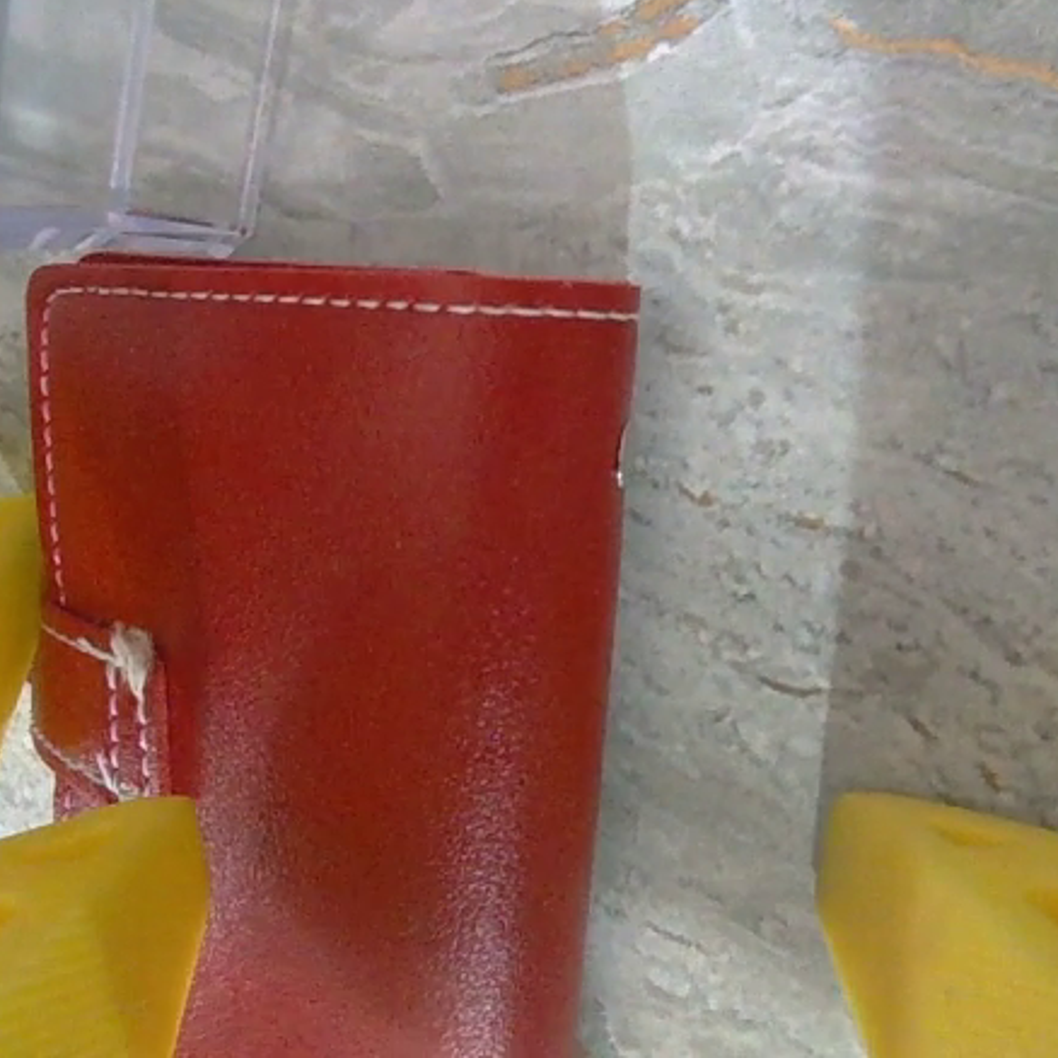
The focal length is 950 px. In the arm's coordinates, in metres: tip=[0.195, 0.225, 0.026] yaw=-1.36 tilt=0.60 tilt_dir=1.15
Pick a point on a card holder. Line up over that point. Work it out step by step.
Card holder: pixel (336, 624)
Going straight down, the gripper lands at: (518, 836)
Error right in the image ≈ -0.017 m
Error up in the image ≈ 0.021 m
Image right, in the arm's axes = (cos(yaw), sin(yaw)) = (cos(-1.36), sin(-1.36)) = (0.209, -0.978)
Image up, in the arm's axes = (-sin(yaw), cos(yaw)) = (0.978, 0.209)
Move = error right × image right + error up × image up = -0.017 × (0.209, -0.978) + 0.021 × (0.978, 0.209) = (0.017, 0.021) m
Target = tip + move = (0.195, 0.225) + (0.017, 0.021) = (0.212, 0.246) m
Distance to move = √(0.017² + 0.021²) = 0.027 m
Already lined up (within 0.02 m)? 0.027 ≥ 0.02, so no
